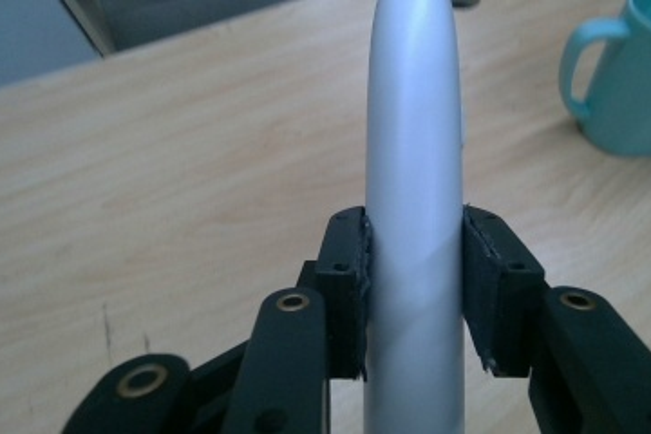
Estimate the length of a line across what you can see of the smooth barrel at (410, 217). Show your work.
Real span ~ 2.2 cm
Edges: (369, 217), (460, 217)
Span in the image = 460 - 369 = 91 px
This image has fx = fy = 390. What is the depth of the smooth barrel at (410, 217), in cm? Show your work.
Depth = focal length * real span / span in the image = 390 * 2.2 / 91 = 9.4 cm
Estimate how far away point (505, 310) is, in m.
0.076
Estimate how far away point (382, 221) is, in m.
0.095
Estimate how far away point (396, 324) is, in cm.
9.0
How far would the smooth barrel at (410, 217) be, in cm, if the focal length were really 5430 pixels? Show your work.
Depth = focal length * real span / span in the image = 5430 * 2.2 / 91 = 131.3 cm
